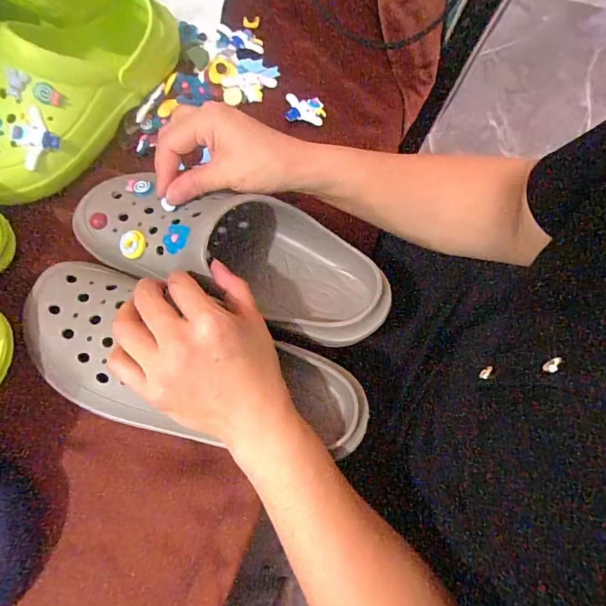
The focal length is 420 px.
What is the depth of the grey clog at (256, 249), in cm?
36.5
